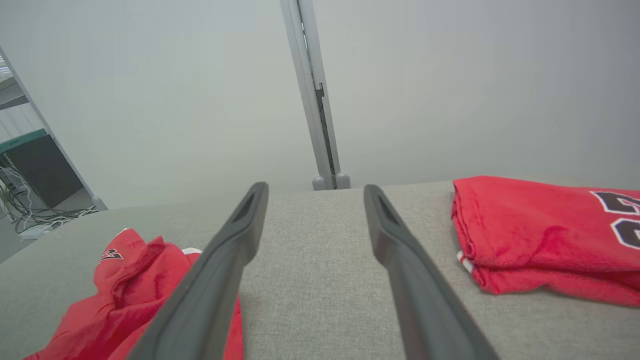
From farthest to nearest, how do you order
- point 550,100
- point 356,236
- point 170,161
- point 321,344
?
point 170,161, point 550,100, point 356,236, point 321,344

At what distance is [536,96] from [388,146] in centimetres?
34.2

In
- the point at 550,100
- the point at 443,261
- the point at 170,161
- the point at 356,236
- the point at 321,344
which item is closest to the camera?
the point at 321,344

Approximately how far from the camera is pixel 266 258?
0.292m

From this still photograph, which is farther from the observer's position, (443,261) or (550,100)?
(550,100)

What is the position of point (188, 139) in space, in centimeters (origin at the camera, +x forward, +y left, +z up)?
(75.4, 40.6, 11.9)

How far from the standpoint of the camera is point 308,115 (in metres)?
0.648

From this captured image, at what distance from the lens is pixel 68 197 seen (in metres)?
1.755

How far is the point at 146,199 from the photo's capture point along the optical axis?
929 millimetres

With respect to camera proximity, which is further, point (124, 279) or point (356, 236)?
point (356, 236)

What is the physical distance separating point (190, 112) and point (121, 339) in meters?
0.647

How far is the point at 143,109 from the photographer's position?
73.3 cm

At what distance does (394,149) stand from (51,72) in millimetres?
1092

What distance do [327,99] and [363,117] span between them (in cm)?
10.2

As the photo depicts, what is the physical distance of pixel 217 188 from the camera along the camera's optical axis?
82.9 centimetres

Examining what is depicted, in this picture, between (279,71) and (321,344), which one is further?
(279,71)

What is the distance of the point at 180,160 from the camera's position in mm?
801

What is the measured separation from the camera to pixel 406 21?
1.684 feet

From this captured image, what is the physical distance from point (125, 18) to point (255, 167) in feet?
1.681

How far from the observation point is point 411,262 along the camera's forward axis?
0.234 ft

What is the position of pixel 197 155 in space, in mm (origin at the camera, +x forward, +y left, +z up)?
(777, 387, 71)

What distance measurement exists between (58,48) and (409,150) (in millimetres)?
1073

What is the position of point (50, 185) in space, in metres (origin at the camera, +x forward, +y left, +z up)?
(1.644, 1.911, -0.060)
